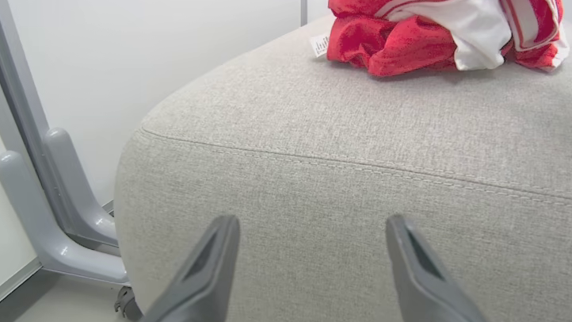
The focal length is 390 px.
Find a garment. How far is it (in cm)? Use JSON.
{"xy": [438, 7], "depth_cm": 29.9}
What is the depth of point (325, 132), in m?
0.291
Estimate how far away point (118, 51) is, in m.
0.644
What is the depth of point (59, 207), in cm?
59.1
